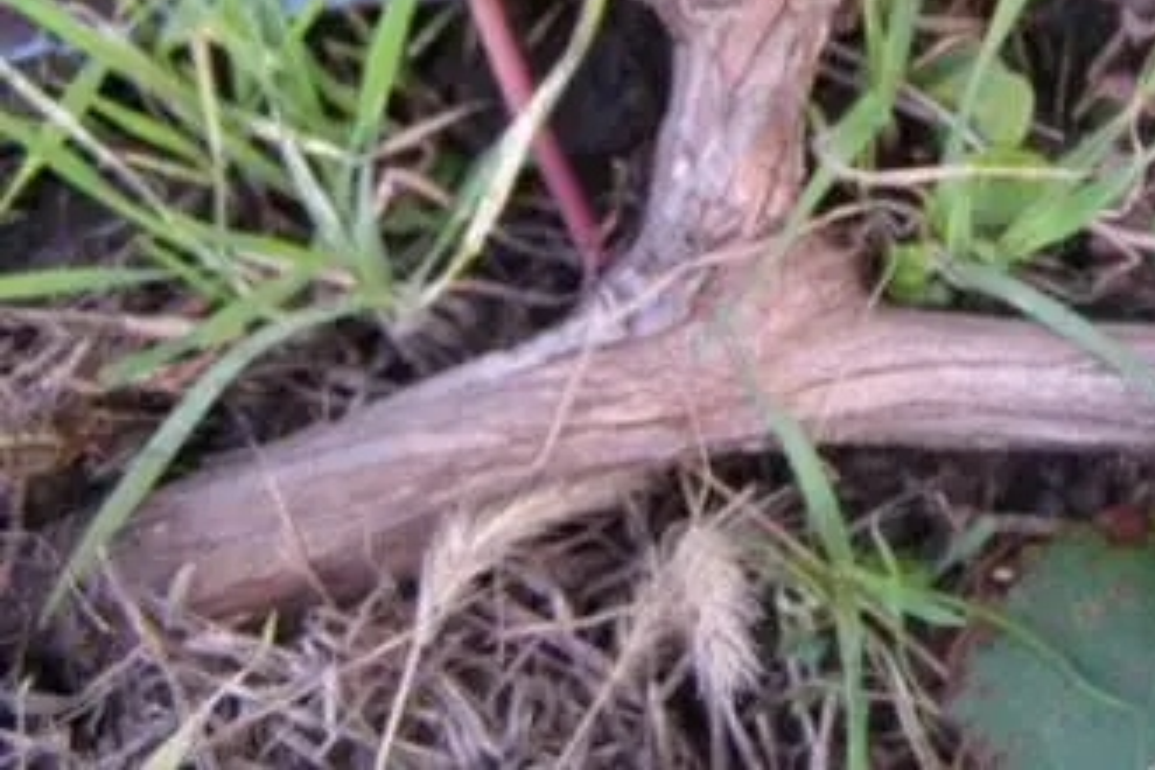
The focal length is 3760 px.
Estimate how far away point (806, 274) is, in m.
0.568
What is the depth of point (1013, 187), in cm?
58.2
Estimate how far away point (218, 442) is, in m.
0.585
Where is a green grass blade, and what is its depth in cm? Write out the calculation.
Pixel: (176, 442)
Opposite edges: (47, 614), (327, 309)
Apparent size = √((327 - 47)² + (614 - 309)²) = 414 px
Real size ≈ 6.2 cm
Depth = focal length · real size / apparent size = 3760 · 6.2 / 414 = 56.3 cm
